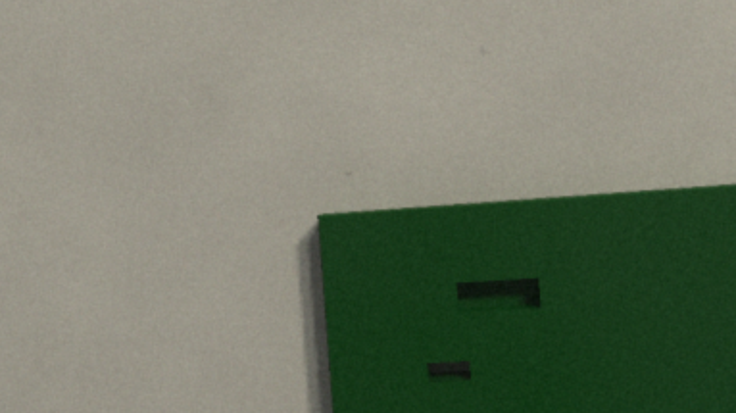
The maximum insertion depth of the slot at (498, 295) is 0.2 inches.
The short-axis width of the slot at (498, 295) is 0.3 inches.
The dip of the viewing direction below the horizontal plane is 83 deg.
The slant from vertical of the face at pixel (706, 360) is 90 deg.
